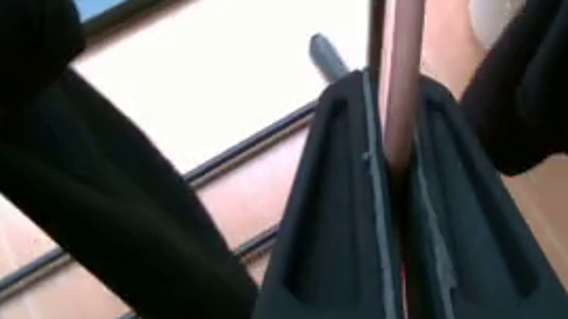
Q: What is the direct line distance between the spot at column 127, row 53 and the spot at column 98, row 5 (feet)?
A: roughly 0.4 feet
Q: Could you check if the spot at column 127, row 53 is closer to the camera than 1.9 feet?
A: no
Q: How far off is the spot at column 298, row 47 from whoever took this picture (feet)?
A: roughly 4.3 feet
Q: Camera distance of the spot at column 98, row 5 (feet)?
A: roughly 4.4 feet
